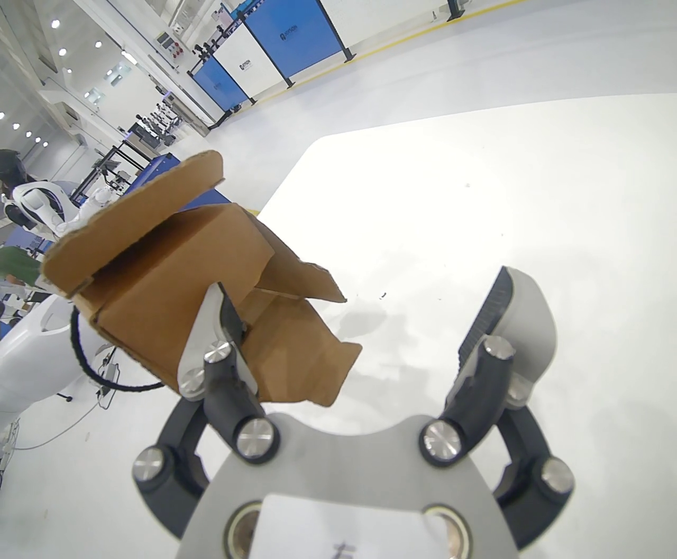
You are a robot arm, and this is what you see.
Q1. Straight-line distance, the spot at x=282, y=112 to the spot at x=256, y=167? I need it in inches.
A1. 49.9

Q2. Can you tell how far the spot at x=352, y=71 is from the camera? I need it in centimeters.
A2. 303.3

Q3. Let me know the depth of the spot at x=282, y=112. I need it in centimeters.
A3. 367.1

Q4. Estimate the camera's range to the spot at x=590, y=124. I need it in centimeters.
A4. 33.4

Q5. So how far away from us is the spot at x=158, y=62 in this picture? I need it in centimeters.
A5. 448.2

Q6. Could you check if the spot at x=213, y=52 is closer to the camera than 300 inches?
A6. yes

